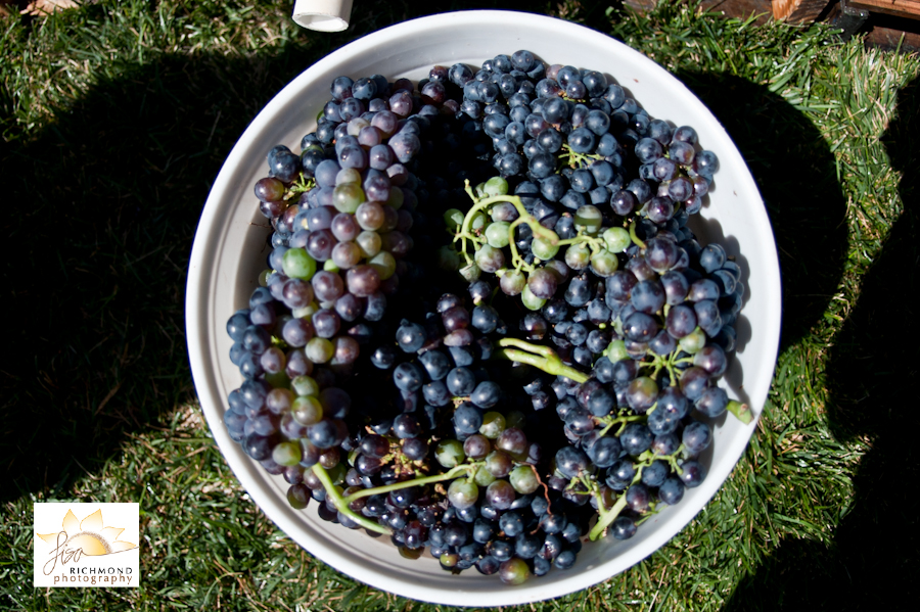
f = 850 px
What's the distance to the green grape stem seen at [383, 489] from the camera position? ~401 millimetres
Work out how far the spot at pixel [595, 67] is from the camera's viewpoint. ~468 millimetres
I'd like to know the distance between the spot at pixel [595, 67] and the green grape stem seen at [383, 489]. ~253 millimetres
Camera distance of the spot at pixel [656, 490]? ~440 millimetres
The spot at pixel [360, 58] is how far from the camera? ~458 millimetres
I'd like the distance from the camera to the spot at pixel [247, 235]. ~467 millimetres
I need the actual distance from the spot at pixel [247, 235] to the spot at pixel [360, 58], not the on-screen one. ~114 millimetres
